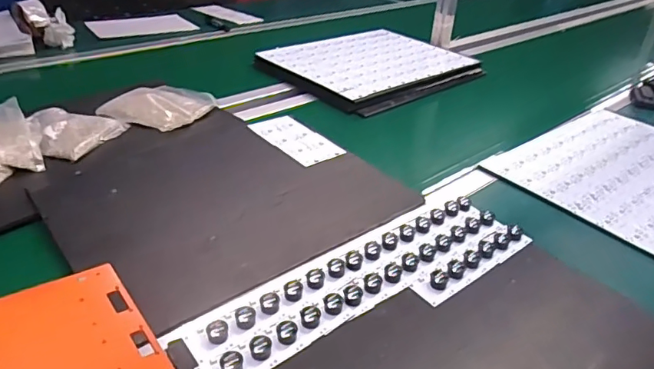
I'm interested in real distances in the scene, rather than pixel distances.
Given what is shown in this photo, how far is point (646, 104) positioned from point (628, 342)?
826mm

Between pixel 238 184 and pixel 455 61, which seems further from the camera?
pixel 455 61

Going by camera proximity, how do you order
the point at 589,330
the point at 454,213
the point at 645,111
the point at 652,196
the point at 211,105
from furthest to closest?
the point at 645,111 > the point at 211,105 > the point at 652,196 > the point at 454,213 > the point at 589,330

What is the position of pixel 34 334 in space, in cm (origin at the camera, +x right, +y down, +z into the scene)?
(-26.3, 13.5, 45.4)

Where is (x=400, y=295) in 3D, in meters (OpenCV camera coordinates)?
(0.088, 0.133, 0.605)

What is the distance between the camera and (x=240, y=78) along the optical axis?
59.02 inches

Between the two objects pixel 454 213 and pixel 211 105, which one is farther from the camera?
pixel 211 105

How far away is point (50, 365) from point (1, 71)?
105.1 cm

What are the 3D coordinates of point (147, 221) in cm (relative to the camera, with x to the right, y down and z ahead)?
(-24.4, 5.1, 68.6)

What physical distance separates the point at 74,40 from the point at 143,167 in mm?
717

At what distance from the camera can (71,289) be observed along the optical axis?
1.658ft

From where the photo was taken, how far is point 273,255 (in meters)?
0.675

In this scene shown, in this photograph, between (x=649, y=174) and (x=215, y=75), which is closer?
(x=649, y=174)

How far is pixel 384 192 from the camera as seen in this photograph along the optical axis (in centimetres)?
79.6

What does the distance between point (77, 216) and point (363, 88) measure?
0.642m

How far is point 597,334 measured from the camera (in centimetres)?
56.5

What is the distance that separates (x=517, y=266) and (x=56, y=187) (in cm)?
66.2

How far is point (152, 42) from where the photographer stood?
1413 mm

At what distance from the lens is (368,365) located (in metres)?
0.516

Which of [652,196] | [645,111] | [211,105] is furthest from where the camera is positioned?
[645,111]

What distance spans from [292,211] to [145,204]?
210 mm

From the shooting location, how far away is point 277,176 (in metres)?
0.814

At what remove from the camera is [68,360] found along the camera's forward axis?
0.437 metres
